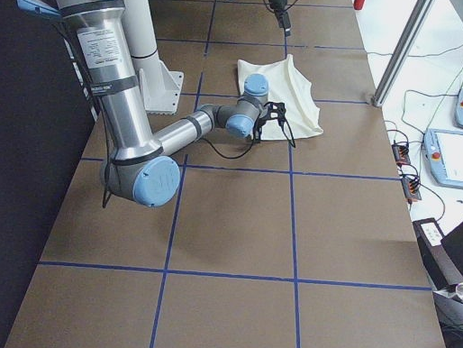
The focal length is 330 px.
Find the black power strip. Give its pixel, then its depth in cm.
(411, 185), 128.0 cm
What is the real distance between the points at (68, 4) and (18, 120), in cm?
51.9
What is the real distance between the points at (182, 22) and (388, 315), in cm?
166.7
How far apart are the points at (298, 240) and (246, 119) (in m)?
0.43
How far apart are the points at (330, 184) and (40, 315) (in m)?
1.01
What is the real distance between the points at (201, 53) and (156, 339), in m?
1.29
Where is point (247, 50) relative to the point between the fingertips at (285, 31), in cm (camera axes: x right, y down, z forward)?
-14.7, -2.2, 26.7
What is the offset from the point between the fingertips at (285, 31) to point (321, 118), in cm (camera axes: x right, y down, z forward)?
14.6, 37.6, -2.5
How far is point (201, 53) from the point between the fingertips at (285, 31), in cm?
44.4
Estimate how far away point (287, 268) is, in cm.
102.8
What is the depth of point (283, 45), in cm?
170.1
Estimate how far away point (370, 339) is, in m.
0.91
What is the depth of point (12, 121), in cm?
92.3
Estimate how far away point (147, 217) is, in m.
1.12
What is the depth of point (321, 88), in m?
1.50
